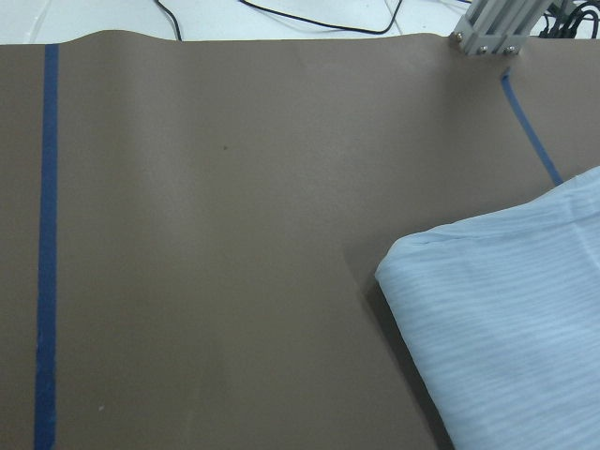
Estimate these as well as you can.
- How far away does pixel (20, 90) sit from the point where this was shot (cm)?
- 32.0 cm
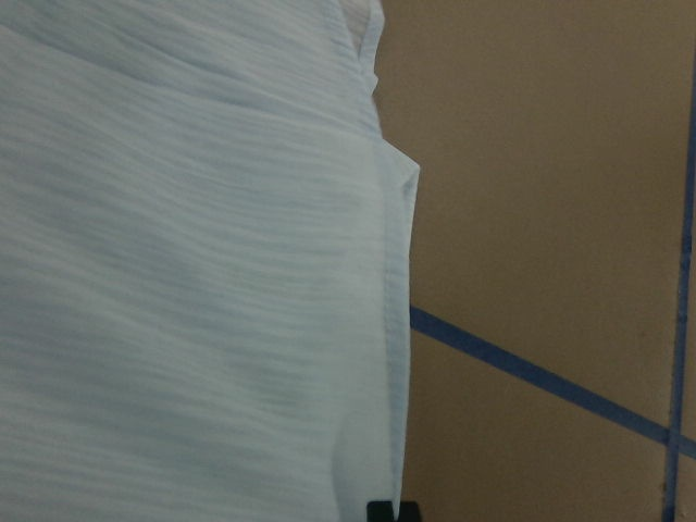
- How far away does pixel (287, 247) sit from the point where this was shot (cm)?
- 19.5 cm
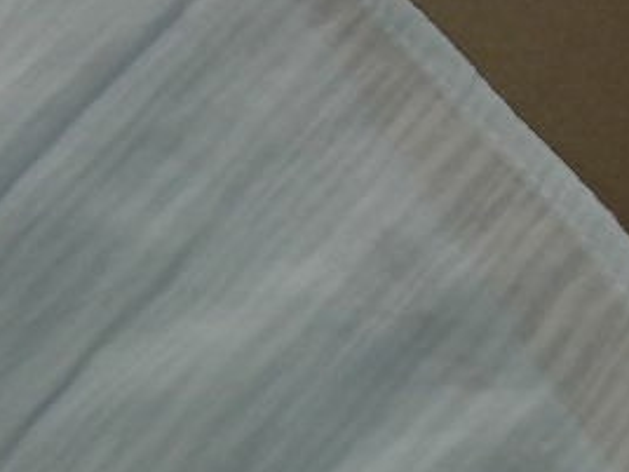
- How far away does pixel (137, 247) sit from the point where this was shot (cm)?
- 19.9 cm
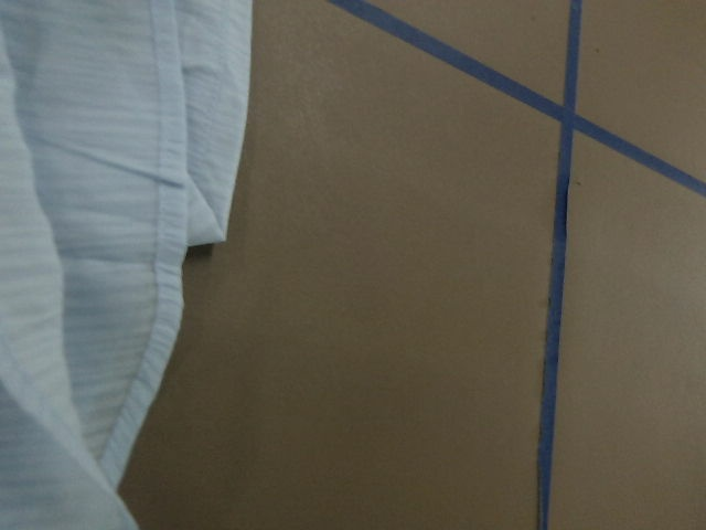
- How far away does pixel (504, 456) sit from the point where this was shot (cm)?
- 24.1 cm
